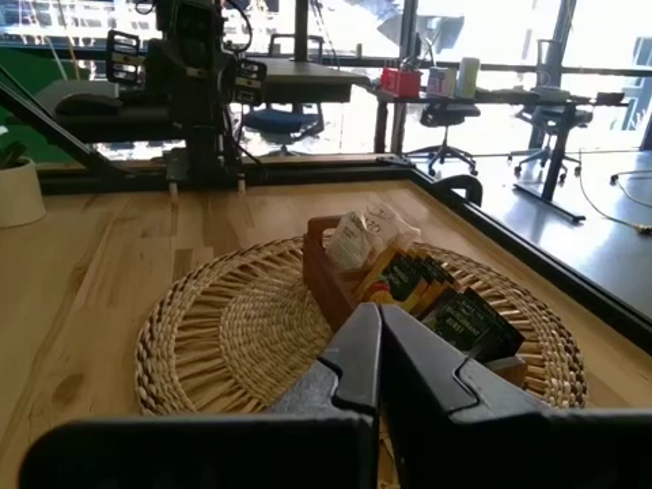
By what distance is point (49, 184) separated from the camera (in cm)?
68.0

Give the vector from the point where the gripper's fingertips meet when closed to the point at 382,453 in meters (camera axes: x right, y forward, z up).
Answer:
(0.022, 0.171, -0.115)

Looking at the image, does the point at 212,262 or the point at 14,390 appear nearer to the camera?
the point at 14,390

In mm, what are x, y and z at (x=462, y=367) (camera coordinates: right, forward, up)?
(22, 70, -20)

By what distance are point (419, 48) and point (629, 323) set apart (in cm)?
337.0

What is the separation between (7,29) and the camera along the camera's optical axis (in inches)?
119.51

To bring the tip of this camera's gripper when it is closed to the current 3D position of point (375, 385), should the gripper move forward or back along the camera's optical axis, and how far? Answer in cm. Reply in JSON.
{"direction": "back", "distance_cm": 4.3}

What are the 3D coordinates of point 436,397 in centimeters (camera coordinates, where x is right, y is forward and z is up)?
(1.6, 6.2, -2.2)

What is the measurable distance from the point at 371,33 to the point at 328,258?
138.37 inches

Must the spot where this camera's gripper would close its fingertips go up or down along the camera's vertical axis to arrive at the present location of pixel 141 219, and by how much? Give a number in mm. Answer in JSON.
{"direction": "up", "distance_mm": 53}

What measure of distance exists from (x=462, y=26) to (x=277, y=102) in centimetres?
319.0

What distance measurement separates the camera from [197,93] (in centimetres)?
55.6

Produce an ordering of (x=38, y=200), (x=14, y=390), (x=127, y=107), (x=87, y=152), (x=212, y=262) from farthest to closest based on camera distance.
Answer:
(x=127, y=107)
(x=87, y=152)
(x=38, y=200)
(x=212, y=262)
(x=14, y=390)

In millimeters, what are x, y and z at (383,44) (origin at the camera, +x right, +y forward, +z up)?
(466, 3525, 1609)

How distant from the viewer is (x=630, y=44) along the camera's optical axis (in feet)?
13.293

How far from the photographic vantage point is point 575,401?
1.039 feet

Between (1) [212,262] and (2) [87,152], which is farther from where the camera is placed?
(2) [87,152]

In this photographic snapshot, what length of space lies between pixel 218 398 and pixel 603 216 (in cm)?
346.7

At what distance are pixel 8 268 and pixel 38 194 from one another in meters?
0.155

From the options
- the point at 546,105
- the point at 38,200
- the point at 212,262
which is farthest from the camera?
the point at 546,105

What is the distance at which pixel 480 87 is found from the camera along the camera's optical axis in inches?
99.49

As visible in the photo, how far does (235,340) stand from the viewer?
376 millimetres

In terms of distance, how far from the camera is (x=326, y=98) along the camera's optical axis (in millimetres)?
1130

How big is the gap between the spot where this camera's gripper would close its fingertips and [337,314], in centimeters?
27.2

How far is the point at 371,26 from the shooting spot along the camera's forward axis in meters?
3.468

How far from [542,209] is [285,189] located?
2.941 m

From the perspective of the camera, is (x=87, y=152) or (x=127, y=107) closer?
(x=87, y=152)
